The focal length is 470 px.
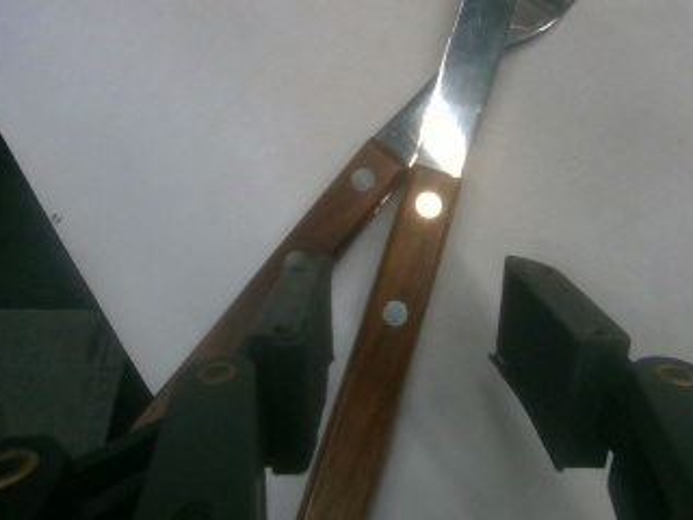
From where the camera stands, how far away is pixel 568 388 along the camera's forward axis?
7.0 cm

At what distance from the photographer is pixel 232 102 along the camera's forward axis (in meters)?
0.136

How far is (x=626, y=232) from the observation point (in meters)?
0.118

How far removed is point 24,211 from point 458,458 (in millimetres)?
211

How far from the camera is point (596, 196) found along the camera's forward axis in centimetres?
11.9

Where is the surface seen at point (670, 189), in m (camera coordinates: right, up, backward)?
(0.084, 0.018, -0.117)

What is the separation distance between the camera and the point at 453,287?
0.403 ft

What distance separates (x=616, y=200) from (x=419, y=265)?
5.5 cm

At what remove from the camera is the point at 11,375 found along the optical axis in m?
0.203

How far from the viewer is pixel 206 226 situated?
0.134 metres

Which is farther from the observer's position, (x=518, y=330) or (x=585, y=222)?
(x=585, y=222)

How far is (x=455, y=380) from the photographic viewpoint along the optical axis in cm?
12.1

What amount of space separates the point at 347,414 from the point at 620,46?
0.120 meters

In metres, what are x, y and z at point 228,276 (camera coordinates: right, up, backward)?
(-0.032, -0.005, -0.132)

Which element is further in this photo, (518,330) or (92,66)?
(92,66)

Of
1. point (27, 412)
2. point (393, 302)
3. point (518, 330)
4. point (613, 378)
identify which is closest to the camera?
point (613, 378)

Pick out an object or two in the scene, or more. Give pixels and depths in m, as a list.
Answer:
- knife [403, 293]: 0.115 m
- fork [334, 222]: 0.119 m

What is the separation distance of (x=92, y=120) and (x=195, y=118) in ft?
0.105
